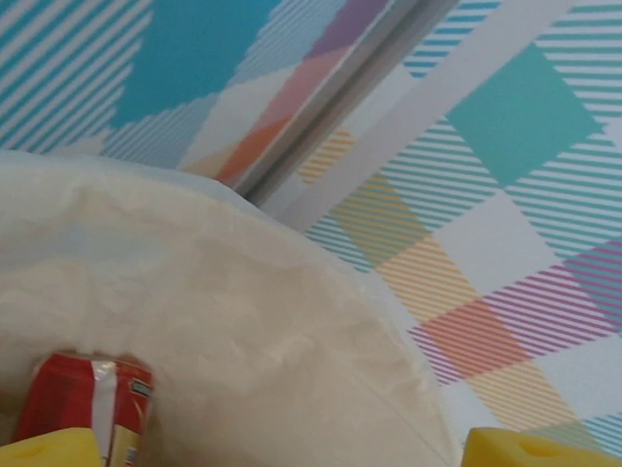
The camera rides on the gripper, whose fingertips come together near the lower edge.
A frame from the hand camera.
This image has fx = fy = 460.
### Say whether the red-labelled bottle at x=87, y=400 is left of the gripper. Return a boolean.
True

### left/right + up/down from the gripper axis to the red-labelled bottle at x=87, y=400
Left 4.0 inches / down 3.6 inches

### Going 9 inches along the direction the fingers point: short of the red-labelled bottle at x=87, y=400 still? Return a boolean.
False

